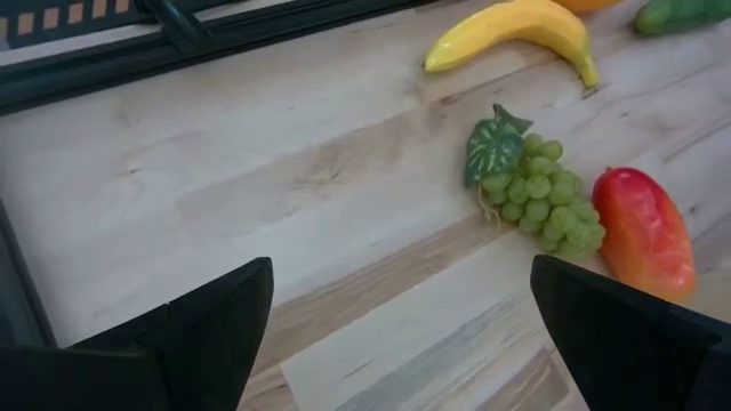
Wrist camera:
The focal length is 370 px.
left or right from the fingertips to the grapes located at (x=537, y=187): Right
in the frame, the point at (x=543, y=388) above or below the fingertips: Below
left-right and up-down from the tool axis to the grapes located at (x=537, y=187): Right: 11.7 cm, then down: 2.4 cm
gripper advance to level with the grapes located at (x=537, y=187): 17.3 cm
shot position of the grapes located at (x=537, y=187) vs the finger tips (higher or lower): Higher
